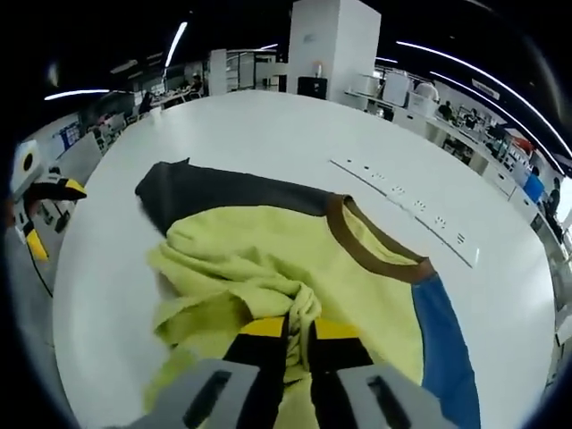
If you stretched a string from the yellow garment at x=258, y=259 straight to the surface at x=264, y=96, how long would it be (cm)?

114.0

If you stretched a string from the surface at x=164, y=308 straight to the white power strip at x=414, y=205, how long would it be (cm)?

32.5

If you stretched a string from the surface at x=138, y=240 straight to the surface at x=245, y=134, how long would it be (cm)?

34.2

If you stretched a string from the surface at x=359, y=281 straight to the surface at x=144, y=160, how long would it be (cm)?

50.6

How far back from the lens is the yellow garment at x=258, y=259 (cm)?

14.0

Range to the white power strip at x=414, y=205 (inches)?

9.7

